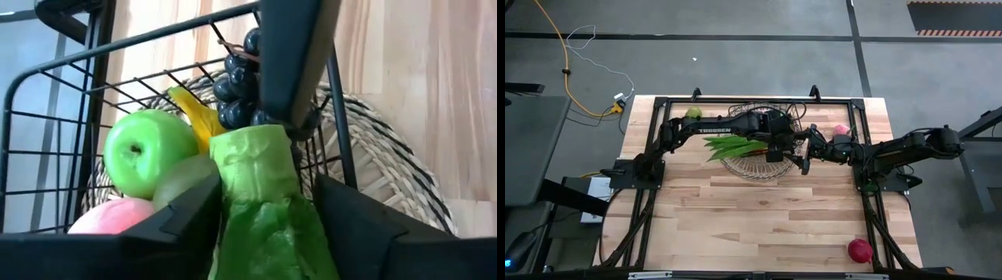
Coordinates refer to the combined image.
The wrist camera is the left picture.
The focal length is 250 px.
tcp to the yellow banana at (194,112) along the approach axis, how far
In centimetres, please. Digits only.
9.6

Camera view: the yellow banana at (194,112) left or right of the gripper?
left

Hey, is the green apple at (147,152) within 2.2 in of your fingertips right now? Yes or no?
No

